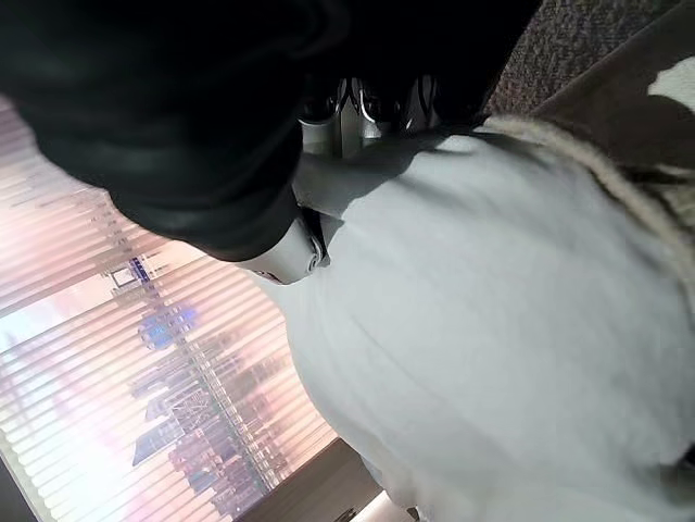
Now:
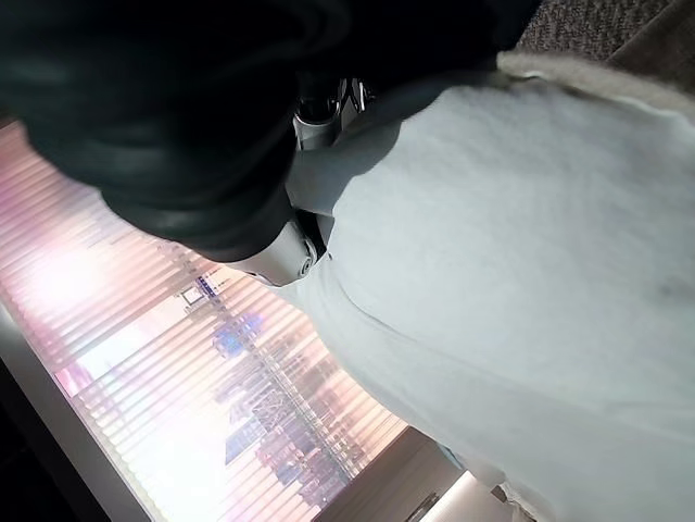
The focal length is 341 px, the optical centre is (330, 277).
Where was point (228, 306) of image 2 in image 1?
[162, 294]
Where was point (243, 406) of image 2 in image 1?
[163, 403]
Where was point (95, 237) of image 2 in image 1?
[22, 196]
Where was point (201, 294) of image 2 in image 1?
[133, 277]
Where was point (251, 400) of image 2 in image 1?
[172, 398]
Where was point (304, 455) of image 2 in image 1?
[223, 461]
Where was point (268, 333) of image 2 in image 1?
[203, 328]
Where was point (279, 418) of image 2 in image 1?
[201, 420]
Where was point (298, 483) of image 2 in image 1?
[212, 490]
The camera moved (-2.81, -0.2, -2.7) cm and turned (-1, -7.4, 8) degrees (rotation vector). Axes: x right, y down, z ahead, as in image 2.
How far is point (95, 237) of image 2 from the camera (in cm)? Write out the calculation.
In image 1: (22, 196)
Lens distortion: small
Corrected for the turn = (22, 196) rotated by (1, 7.4, -8) degrees = (86, 235)
Shift in x = 86 - 95 = -9 px, too small to triangulate
Depth by eye ≈ 125.2 cm
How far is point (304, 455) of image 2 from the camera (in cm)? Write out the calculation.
In image 1: (223, 461)
Lens distortion: small
Corrected for the turn = (223, 461) rotated by (1, 7.4, -8) degrees = (295, 458)
Shift in x = 295 - 304 = -9 px, too small to triangulate
Depth by eye ≈ 132.3 cm
